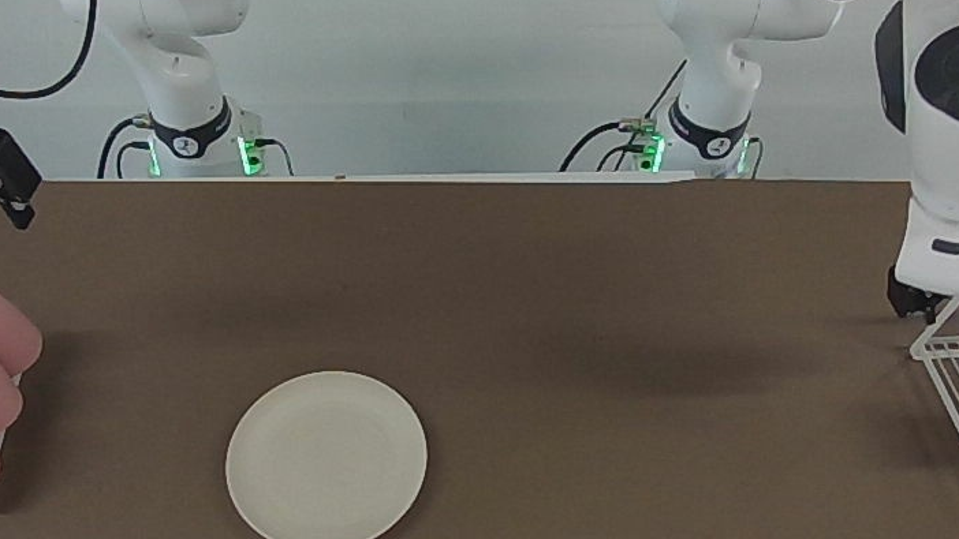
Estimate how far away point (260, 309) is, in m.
1.104
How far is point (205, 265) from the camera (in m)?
1.145
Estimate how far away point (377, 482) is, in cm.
95.5
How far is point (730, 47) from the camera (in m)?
1.175
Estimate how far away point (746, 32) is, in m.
1.152
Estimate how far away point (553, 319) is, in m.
1.103
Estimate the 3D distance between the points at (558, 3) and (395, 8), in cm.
33.2
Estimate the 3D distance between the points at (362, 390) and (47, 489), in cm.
37.2
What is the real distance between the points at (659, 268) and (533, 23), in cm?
82.4
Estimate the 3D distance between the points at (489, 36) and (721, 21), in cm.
72.4
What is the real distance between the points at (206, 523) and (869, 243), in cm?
96.0
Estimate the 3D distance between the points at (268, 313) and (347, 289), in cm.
10.9
